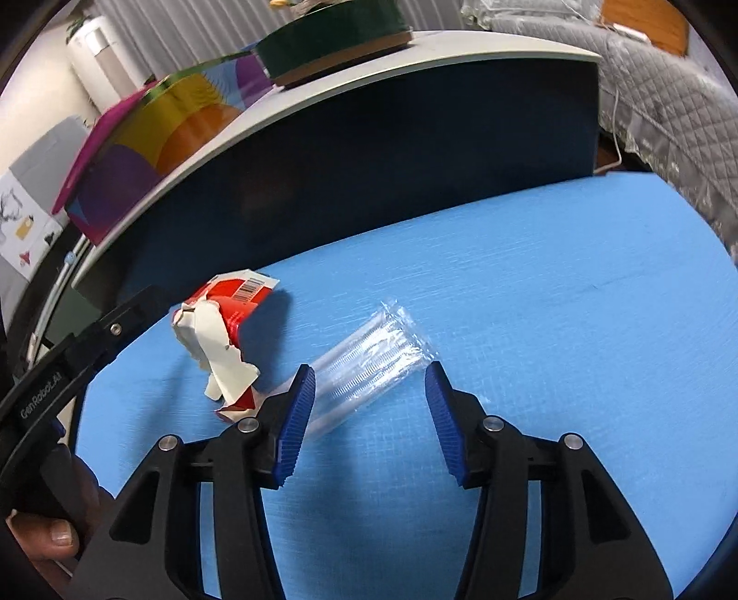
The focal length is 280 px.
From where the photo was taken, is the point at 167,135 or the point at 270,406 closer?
the point at 270,406

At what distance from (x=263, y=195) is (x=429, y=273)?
0.122 meters

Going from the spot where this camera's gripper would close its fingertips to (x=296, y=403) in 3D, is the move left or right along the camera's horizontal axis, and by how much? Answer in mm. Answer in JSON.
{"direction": "left", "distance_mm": 27}

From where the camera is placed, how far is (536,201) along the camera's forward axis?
0.165 meters

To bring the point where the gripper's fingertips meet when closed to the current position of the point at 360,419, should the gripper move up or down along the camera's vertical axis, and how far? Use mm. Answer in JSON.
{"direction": "down", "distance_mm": 21}

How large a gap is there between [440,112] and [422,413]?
164mm

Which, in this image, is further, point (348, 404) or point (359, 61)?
point (359, 61)

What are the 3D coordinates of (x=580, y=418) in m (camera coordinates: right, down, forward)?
(0.094, 0.052, 0.093)

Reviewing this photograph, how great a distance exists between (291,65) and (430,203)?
0.549 ft

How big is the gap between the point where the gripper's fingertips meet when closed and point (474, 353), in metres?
0.052

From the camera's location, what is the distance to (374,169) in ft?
0.543

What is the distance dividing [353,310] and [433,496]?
11.2 cm

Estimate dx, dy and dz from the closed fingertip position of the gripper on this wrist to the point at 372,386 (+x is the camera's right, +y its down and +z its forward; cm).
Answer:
(0.1, 0.5, 0.9)

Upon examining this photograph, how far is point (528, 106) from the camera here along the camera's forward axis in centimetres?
12.5

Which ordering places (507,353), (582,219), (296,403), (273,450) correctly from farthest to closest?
(582,219), (507,353), (296,403), (273,450)

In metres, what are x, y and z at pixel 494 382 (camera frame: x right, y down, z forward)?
(0.058, 0.037, 0.119)

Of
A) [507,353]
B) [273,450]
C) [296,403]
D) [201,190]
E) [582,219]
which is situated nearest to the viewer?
[273,450]

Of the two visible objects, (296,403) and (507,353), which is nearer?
(296,403)

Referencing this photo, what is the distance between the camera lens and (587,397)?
0.315ft

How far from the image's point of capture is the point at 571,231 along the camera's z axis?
0.143 meters

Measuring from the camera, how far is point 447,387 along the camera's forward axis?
0.096 m

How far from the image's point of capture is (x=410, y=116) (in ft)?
0.451

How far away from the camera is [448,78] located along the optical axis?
4.61 inches

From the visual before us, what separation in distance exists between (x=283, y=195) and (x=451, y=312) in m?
0.132

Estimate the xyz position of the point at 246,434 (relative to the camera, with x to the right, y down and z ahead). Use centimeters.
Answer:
(-3.5, 3.8, 7.0)

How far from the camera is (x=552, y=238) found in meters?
0.146

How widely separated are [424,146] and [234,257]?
0.172m
